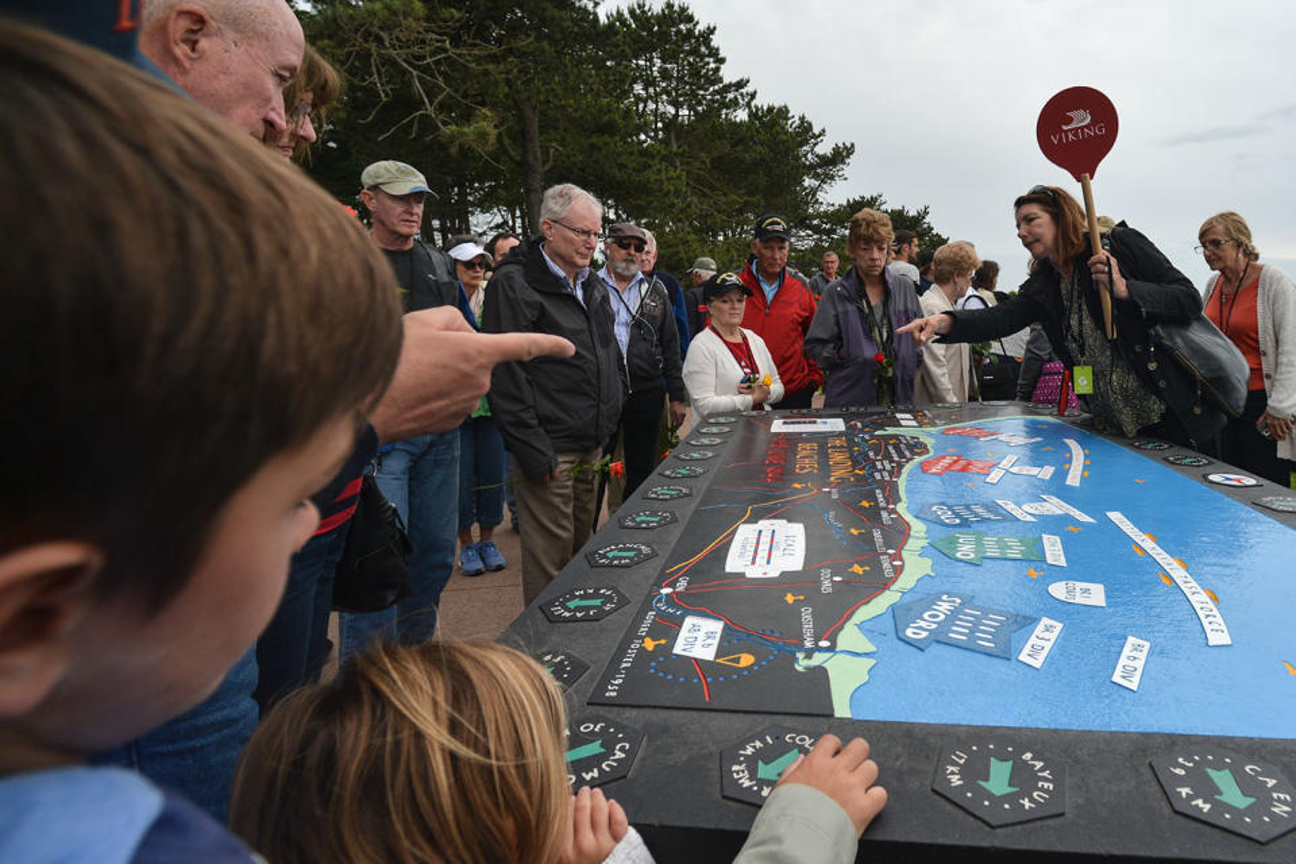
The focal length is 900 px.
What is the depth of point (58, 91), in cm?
66.8
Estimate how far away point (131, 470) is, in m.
0.68
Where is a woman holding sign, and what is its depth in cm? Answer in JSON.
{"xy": [1079, 319], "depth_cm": 269.4}
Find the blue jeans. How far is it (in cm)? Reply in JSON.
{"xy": [428, 537], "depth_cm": 260.0}
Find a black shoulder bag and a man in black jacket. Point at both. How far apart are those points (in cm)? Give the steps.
Black shoulder bag: pixel (373, 555), depth ≈ 163.7 cm
Man in black jacket: pixel (417, 455), depth ≈ 252.9 cm
Difference in the image plane ≈ 21.6 cm
Depth difference = 252.9 - 163.7 = 89.2 cm
Distance = √(difference in the image plane² + depth difference²) = √(21.6² + 89.2²) = 91.8 cm
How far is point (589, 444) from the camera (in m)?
2.80
